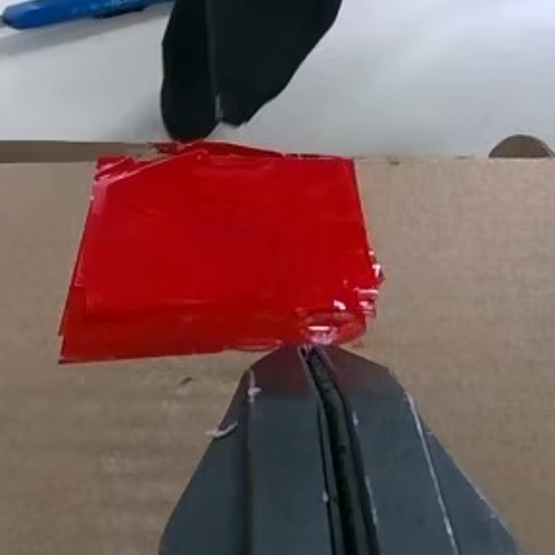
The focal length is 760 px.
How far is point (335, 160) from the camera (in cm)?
14.1
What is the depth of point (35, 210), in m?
0.132
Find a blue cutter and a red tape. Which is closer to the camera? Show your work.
Blue cutter: at (47, 8), depth ≈ 26.0 cm
Red tape: at (219, 252), depth ≈ 12.4 cm
Depths: 12.4 < 26.0
Closer to the camera: red tape
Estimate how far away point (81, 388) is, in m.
0.108
